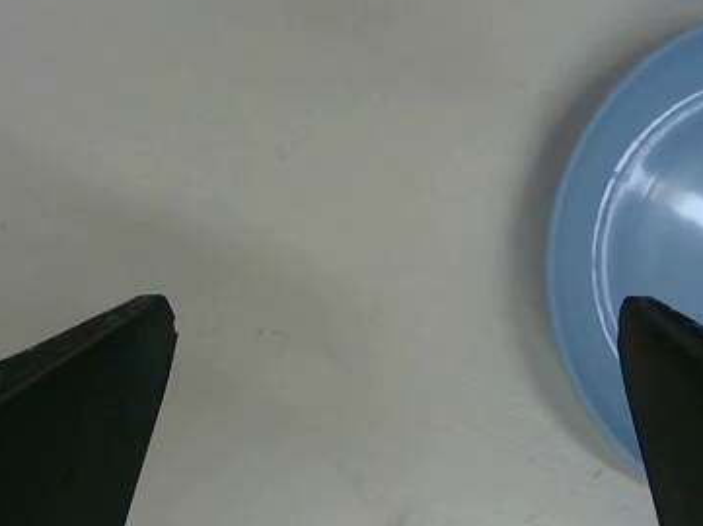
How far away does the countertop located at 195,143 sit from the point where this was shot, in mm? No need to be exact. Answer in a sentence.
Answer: The countertop located at 195,143 sits about 309 millimeters away.
